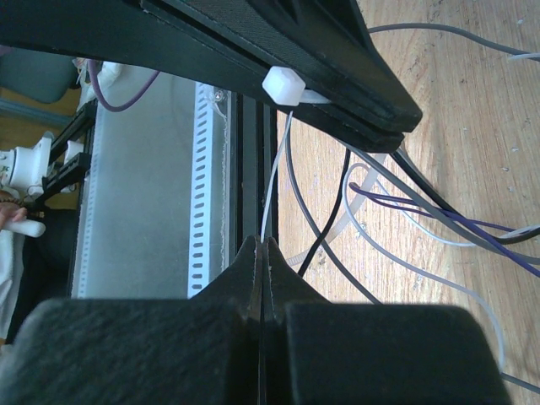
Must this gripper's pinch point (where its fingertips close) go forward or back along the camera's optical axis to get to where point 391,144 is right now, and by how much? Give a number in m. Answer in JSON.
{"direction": "back", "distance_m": 0.062}

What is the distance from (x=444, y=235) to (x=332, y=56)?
0.154 meters

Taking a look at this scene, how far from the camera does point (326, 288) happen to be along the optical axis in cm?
24.5

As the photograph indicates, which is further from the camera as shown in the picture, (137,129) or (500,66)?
(137,129)

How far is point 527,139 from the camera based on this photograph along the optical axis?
6.82 inches

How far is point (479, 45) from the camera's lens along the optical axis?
19.6cm

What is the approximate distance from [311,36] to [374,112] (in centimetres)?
2.4

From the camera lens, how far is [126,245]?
1.603 ft

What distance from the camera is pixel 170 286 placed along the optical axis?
0.387 m

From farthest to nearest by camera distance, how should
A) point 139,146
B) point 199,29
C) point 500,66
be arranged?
point 139,146 > point 500,66 > point 199,29

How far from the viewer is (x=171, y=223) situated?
40.6 centimetres

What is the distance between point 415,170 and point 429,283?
70 mm

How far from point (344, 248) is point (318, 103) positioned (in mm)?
171

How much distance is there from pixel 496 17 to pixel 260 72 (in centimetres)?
18.7

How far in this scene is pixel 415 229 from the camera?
8.13 inches

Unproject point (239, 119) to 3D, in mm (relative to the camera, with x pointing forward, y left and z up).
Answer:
(348, 35, 89)

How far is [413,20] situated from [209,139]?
0.230 m

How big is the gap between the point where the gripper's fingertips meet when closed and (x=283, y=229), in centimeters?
13.5

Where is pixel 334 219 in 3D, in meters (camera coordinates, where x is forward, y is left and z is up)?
(0.249, -0.047, -0.011)

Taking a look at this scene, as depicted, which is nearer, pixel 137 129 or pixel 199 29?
pixel 199 29

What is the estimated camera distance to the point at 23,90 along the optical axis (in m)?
1.382

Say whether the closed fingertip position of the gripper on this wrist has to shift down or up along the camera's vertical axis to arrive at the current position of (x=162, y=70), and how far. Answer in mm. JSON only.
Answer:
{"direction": "up", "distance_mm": 57}

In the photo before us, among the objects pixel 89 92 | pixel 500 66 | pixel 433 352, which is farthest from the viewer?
pixel 89 92

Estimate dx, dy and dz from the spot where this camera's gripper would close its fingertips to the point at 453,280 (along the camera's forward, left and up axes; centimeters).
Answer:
(3.9, -10.9, -2.5)

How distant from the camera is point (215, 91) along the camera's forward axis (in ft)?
1.243

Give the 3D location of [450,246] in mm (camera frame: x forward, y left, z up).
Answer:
(191, -104, -24)

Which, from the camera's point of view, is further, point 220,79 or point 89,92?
point 89,92
